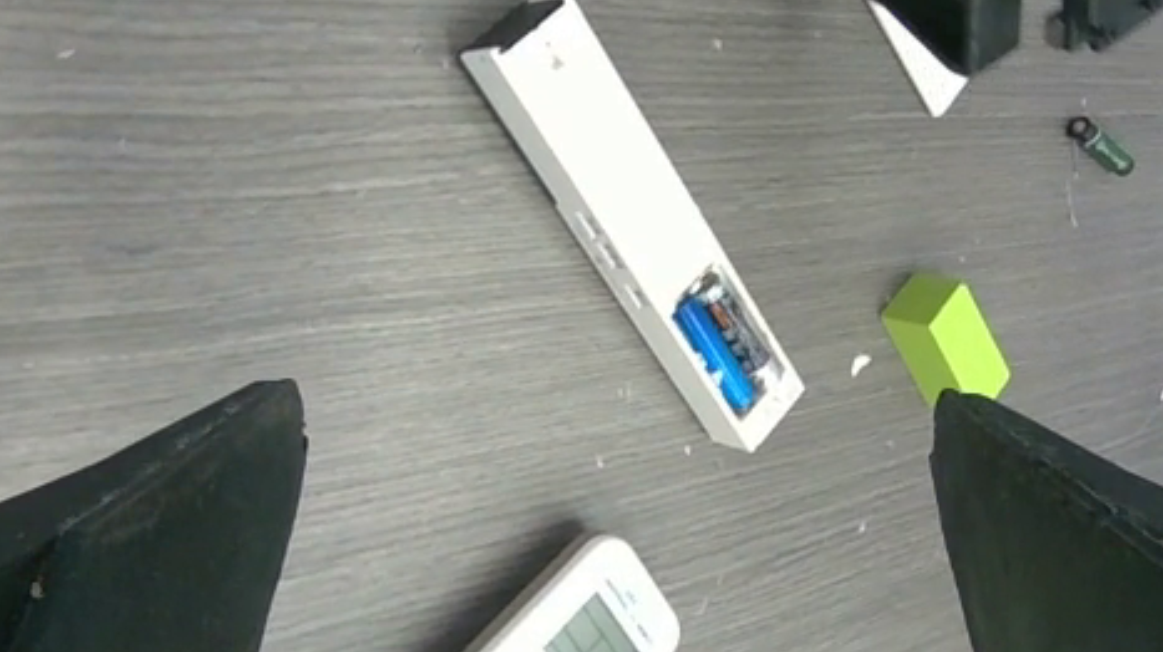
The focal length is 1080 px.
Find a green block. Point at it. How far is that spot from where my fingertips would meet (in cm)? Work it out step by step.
Where the fingertips would meet: at (609, 404), depth ~ 14.9 cm
Green block: at (945, 342), depth ~ 38.8 cm
Ahead = object depth - fingertip depth = 38.8 - 14.9 = 23.9 cm
Right of the fingertips ~ 11.6 cm
Down from the fingertips ~ 0.7 cm
Straight-line distance = sqrt(ahead**2 + right**2 + down**2) = sqrt(23.9**2 + 11.6**2 + 0.7**2) = 26.6 cm
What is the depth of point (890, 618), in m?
0.420
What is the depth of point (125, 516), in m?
0.099
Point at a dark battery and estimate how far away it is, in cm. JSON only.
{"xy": [1084, 130], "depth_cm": 46.2}
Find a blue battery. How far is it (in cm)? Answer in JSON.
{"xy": [701, 332], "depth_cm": 31.9}
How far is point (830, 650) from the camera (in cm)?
40.2
